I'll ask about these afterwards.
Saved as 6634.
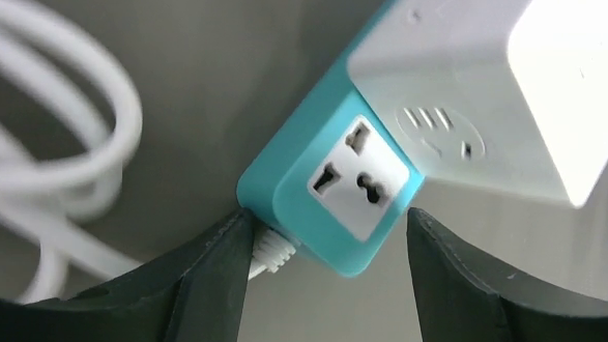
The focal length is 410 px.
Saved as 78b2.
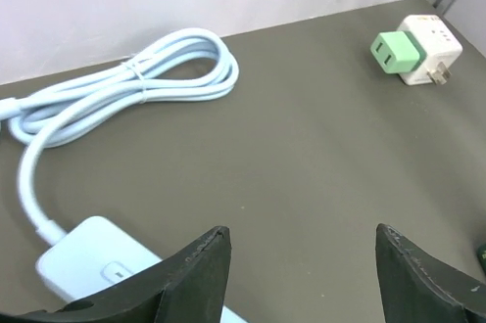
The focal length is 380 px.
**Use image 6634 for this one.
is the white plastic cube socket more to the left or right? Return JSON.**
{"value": "right"}

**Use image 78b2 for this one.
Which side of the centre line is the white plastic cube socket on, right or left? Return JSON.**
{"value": "right"}

